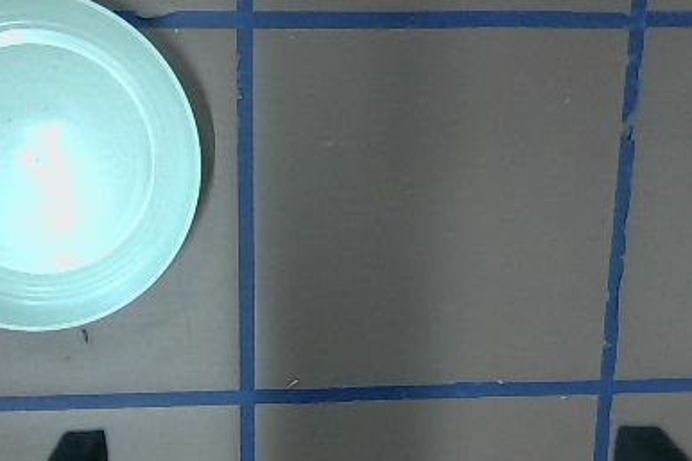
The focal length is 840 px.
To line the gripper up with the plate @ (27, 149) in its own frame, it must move 0.022 meters up.
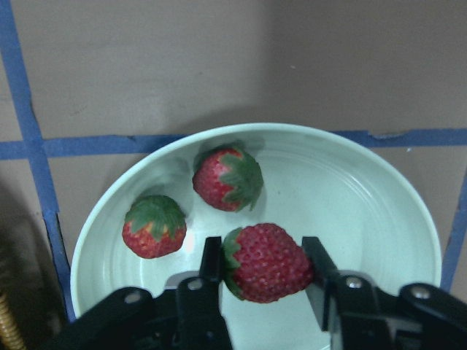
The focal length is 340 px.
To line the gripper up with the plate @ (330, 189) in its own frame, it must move 0.025 meters up.
